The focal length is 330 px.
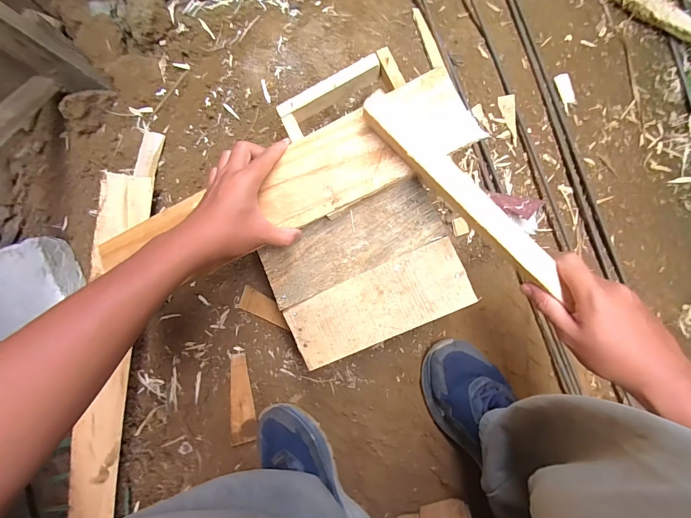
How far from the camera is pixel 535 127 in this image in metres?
0.559

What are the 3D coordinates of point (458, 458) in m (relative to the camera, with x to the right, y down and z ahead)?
(0.166, 0.292, 0.485)

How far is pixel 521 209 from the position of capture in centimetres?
50.1

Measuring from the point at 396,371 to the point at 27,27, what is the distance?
0.759 m

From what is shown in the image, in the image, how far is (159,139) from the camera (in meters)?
0.609

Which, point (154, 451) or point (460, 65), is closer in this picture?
point (460, 65)

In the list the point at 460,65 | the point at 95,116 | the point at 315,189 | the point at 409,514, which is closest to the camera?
the point at 315,189

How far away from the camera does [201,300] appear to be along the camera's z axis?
1.964 ft

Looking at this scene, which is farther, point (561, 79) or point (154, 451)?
point (154, 451)

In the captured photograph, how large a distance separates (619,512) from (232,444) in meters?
0.572

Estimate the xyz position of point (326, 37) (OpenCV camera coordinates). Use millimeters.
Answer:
(-29, -346, 519)

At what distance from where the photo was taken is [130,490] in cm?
63.9

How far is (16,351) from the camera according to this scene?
23.0 centimetres

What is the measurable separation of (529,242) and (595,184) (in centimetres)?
33.5

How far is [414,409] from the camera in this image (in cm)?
49.4

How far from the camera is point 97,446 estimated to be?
58.5cm

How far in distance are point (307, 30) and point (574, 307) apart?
536mm

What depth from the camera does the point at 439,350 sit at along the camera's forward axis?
464 millimetres

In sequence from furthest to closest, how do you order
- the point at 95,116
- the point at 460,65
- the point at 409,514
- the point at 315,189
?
the point at 95,116 > the point at 460,65 > the point at 409,514 > the point at 315,189

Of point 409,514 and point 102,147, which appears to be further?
point 102,147

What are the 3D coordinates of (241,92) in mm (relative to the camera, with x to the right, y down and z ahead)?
(-170, -270, 539)

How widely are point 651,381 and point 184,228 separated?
43.6cm

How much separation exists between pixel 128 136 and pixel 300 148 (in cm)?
42.2
